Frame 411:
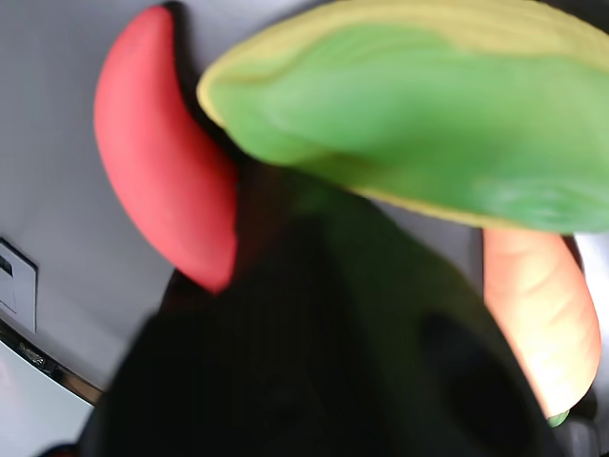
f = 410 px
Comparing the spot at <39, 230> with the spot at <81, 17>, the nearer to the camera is the spot at <81, 17>.
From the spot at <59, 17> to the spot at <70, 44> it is 1 cm.
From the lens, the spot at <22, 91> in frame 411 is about 11 cm away.
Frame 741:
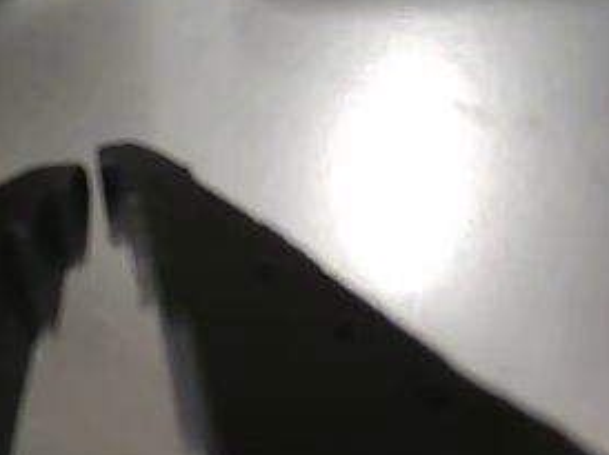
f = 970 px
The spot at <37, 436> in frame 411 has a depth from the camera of 34 cm.
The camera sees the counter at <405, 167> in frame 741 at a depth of 15 cm.
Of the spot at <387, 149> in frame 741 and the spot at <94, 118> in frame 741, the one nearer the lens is the spot at <387, 149> in frame 741.
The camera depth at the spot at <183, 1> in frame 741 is 15 cm.
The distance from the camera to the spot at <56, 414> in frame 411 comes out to 37 cm.
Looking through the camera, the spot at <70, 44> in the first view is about 10 cm away.
